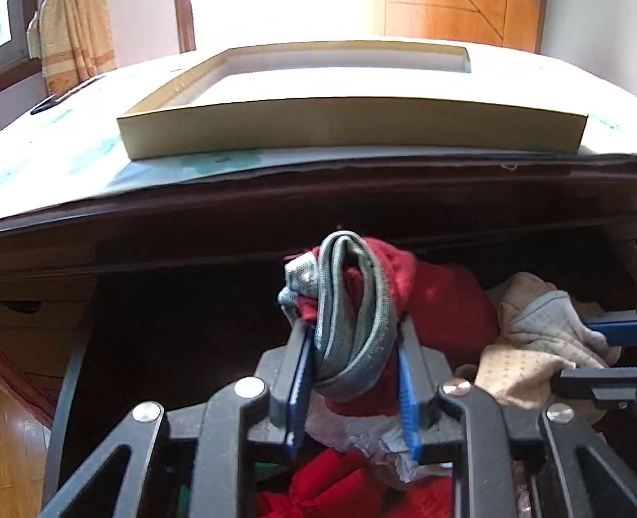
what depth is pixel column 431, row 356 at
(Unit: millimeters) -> 88mm
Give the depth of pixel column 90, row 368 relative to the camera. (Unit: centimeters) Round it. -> 17cm
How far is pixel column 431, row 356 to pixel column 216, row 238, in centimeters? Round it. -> 13cm
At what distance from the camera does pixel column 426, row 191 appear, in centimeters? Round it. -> 16cm
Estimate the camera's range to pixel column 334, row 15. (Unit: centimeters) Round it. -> 116cm
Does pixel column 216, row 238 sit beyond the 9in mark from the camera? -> no
